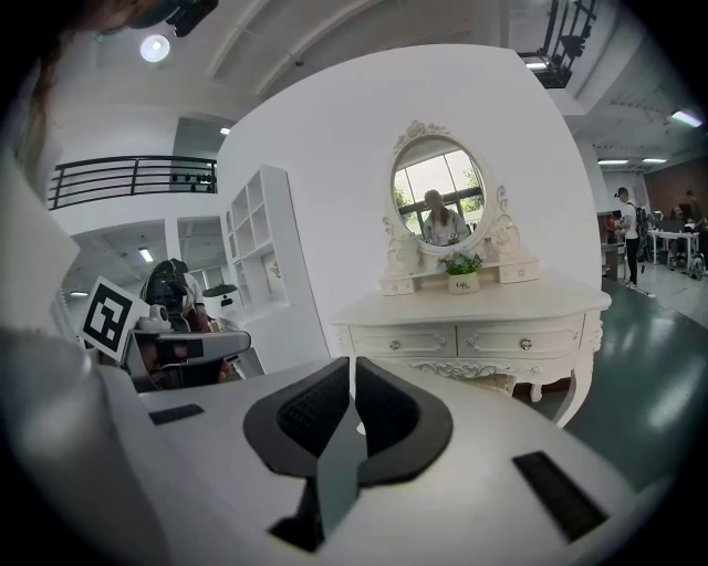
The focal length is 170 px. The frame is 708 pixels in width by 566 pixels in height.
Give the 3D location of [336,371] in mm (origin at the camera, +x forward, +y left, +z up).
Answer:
(91, 10, -54)

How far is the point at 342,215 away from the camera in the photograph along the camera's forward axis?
3.479 feet

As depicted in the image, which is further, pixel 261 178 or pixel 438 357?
pixel 261 178

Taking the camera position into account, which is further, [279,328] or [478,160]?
[279,328]

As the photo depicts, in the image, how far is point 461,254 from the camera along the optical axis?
55.4cm

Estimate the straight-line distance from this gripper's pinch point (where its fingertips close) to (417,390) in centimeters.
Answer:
5.4

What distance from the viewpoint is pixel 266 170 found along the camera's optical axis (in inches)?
43.95

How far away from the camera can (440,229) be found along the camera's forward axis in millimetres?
756

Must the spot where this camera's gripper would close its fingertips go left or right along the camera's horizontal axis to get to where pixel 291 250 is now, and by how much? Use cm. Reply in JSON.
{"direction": "left", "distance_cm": 48.6}

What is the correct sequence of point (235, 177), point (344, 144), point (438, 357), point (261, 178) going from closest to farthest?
point (438, 357) → point (344, 144) → point (261, 178) → point (235, 177)

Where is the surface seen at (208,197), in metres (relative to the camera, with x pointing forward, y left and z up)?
(2.360, 2.726, 1.538)

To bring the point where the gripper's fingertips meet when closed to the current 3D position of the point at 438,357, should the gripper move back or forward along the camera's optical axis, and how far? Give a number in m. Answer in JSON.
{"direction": "forward", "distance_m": 0.383}

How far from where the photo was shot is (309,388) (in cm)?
7.1

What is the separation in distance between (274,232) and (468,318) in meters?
1.263

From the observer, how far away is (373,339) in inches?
23.28

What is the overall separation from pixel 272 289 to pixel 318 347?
83.0cm

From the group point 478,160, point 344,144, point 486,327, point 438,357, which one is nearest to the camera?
point 486,327

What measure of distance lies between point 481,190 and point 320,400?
935mm

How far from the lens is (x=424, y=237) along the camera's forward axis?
0.804 m

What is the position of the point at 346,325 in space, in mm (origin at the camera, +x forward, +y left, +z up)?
(663, 30, -188)

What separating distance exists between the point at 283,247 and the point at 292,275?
0.753 ft

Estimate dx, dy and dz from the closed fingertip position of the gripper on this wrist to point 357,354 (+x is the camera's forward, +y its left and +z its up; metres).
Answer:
(0.546, -0.022, -0.255)

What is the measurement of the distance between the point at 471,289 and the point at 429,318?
0.791ft

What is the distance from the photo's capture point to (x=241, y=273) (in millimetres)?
1634

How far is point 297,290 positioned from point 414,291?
87.8cm

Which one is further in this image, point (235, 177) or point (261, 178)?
point (235, 177)

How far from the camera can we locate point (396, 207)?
84.0cm
